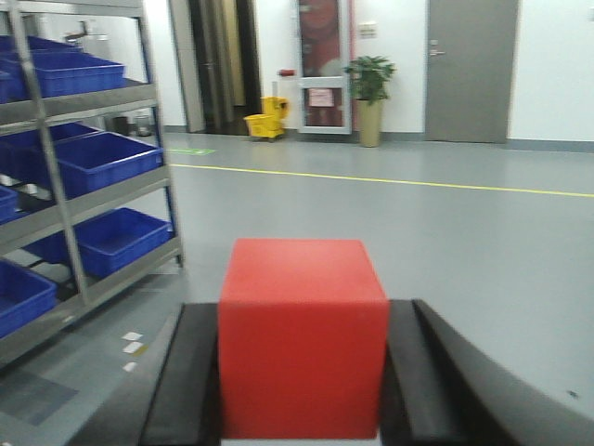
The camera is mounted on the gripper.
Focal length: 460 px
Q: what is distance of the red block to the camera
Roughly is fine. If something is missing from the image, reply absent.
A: 4 inches.
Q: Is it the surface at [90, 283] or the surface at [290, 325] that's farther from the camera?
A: The surface at [90, 283].
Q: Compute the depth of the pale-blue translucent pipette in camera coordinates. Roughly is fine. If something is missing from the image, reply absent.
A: absent
